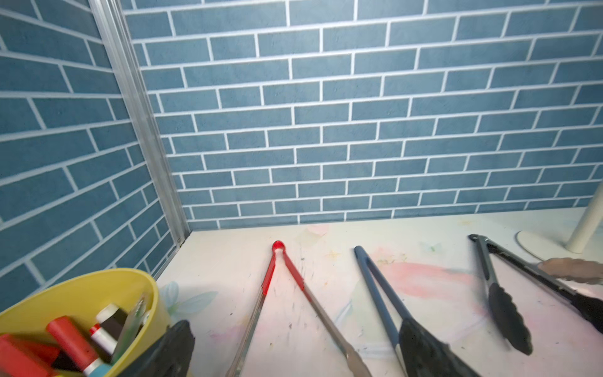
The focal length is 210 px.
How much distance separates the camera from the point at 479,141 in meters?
0.483

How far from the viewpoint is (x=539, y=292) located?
0.314 meters

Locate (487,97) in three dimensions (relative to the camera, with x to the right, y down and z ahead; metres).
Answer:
(0.409, -0.207, 0.446)

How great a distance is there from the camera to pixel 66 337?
158mm

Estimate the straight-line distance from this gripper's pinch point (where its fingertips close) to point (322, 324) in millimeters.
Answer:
226

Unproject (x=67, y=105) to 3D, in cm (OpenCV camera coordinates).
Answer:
(-34.1, -13.7, 31.8)

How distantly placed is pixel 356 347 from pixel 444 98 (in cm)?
48.1

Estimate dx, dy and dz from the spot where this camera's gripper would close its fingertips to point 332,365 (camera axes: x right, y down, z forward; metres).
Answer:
(0.044, 0.127, 0.149)

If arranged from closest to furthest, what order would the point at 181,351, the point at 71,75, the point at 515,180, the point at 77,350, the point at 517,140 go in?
the point at 181,351 → the point at 77,350 → the point at 71,75 → the point at 517,140 → the point at 515,180

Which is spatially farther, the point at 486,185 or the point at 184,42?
the point at 486,185

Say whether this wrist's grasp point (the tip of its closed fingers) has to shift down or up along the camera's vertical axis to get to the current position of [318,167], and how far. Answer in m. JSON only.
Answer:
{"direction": "up", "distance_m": 0.127}

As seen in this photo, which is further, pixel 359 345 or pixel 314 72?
pixel 314 72

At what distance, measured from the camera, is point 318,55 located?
0.414 m

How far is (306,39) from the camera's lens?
15.93 inches

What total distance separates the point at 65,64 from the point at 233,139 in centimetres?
26.9

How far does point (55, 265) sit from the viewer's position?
0.289 metres

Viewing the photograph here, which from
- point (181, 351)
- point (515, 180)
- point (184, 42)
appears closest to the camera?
point (181, 351)

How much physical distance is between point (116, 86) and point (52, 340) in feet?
1.375

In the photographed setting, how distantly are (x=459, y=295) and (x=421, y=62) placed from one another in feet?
1.326

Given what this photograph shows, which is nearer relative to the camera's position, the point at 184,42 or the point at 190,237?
the point at 184,42

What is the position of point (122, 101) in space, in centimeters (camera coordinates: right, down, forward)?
(-33.8, -18.6, 41.4)

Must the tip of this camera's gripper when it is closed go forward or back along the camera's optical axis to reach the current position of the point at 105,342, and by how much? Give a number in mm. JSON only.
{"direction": "forward", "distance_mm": 80}

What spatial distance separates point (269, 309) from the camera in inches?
12.47

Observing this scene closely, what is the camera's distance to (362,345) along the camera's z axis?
0.261 meters

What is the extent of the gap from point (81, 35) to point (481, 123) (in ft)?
2.551

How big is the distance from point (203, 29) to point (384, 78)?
1.192ft

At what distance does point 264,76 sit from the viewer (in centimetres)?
42.9
